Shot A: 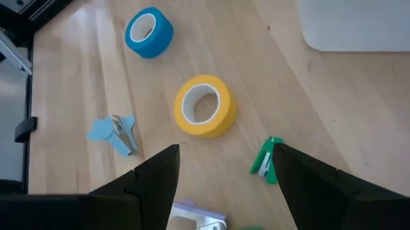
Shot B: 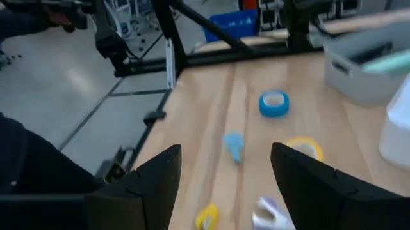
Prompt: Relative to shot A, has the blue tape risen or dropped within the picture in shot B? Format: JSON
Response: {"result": "dropped"}

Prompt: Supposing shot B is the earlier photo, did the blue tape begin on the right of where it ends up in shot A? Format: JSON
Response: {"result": "yes"}

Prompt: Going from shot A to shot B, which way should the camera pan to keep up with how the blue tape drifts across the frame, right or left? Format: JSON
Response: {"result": "right"}

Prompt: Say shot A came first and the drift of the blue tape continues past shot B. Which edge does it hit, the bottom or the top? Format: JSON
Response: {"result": "the bottom"}

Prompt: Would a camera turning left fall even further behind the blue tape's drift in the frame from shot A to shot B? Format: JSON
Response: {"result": "yes"}

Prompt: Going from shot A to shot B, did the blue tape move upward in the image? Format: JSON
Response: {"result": "no"}

